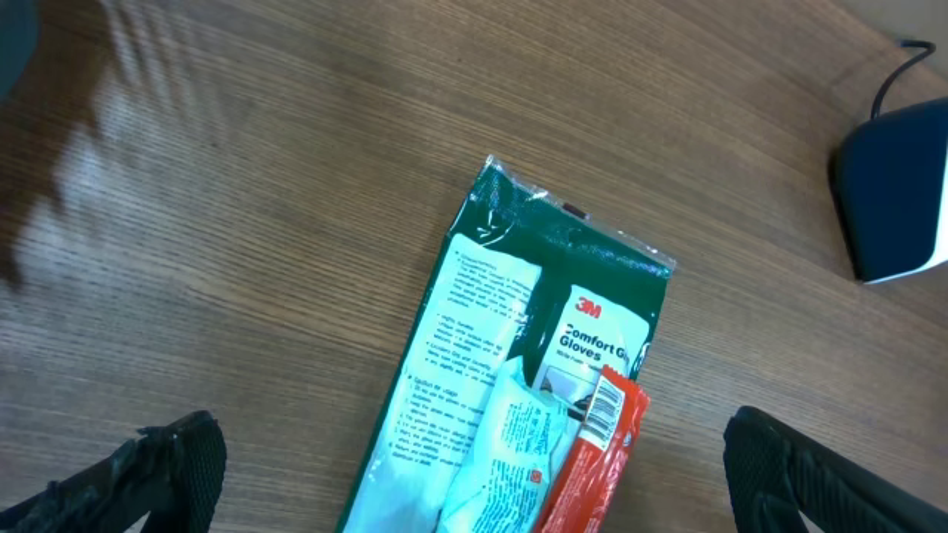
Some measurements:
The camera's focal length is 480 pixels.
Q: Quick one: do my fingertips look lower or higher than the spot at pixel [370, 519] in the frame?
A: The fingertips are higher in the frame.
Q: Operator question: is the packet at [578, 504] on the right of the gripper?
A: Yep.
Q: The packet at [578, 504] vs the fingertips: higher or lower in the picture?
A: The packet at [578, 504] is lower in the picture.
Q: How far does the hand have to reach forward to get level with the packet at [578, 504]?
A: 9.0 centimeters or so.
